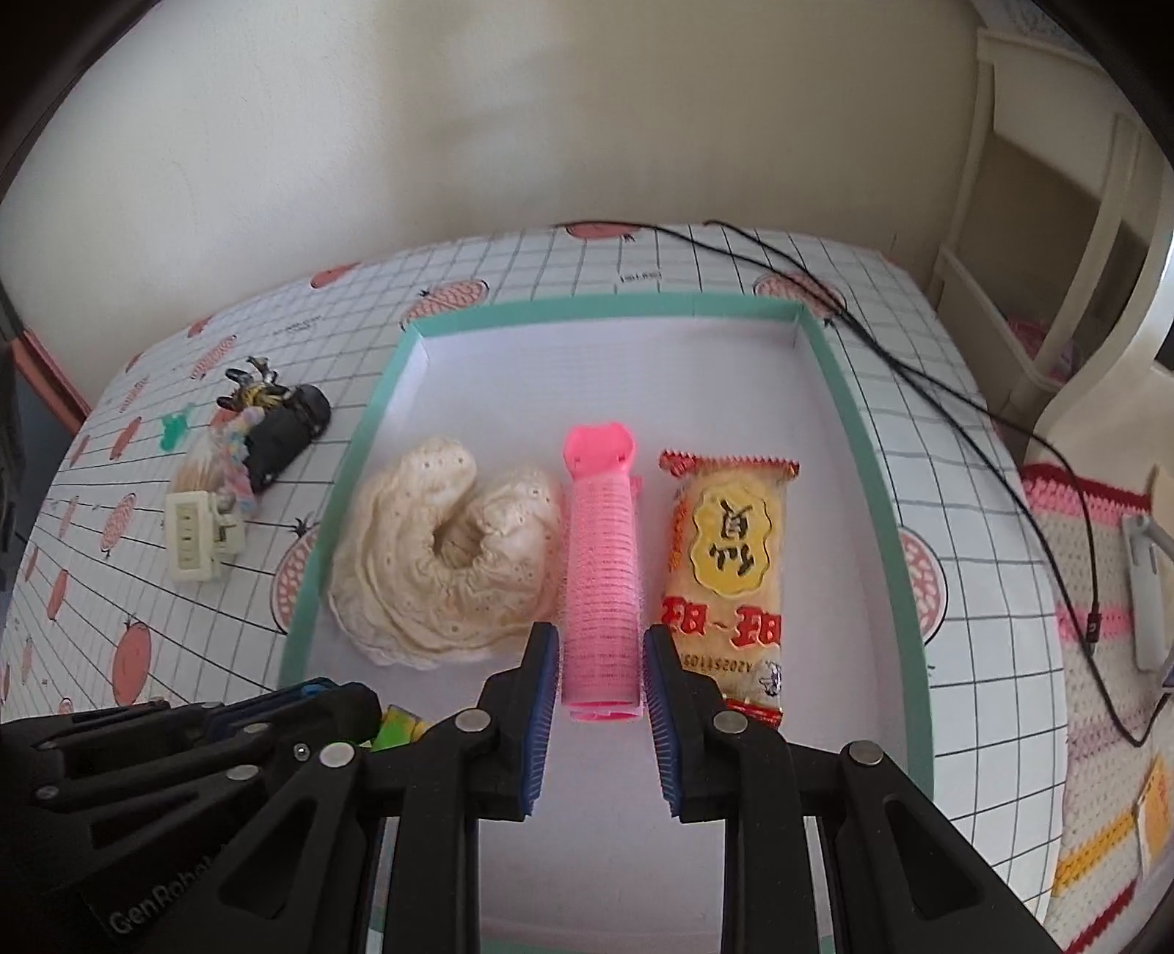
Rejecting the object shown higher in the frame, which of the rice cracker packet at (723, 591) or the black toy car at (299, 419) would be chosen?
The rice cracker packet
If the hand sits mid-frame, which side of it, left or right, has more room to spare because of the black toy car?
Right
Plotting raw top-origin pixel (x, y) centers on a standard y-up chart, which point sits nearer the chart's top, the black toy car or the rice cracker packet at (723, 591)?
The rice cracker packet
If you had to point to where the black toy car isn't, would you point right or left of centre?
Right
